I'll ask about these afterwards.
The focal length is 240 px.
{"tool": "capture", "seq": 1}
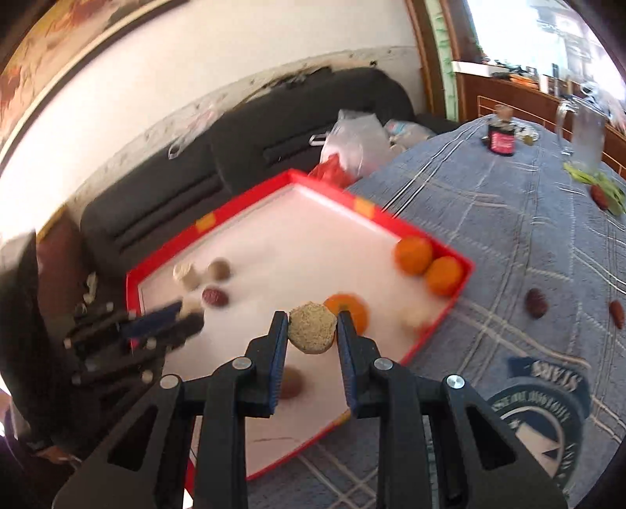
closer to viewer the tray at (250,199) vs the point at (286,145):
tray at (250,199)
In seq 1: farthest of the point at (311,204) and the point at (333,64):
point at (333,64)
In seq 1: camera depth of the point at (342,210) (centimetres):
27
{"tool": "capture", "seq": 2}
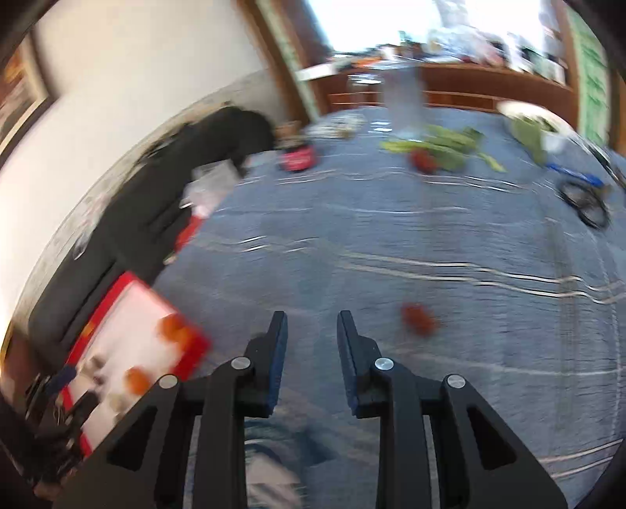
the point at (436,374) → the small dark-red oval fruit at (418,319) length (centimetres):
5
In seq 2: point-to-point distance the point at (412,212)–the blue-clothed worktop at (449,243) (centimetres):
6
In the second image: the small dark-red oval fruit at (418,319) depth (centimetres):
18
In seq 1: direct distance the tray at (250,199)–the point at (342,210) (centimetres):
12
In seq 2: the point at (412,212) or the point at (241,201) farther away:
point at (241,201)
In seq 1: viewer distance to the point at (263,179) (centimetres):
95
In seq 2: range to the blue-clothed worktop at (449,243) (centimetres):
21
